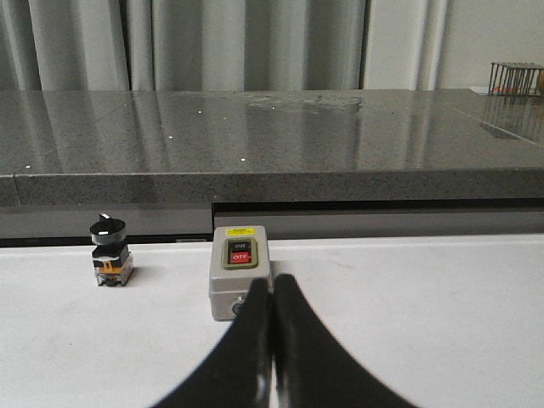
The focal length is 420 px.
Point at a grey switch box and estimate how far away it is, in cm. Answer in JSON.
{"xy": [240, 259], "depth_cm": 40.3}
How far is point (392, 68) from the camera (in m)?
1.11
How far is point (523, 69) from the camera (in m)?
0.98
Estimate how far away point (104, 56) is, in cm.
103.3
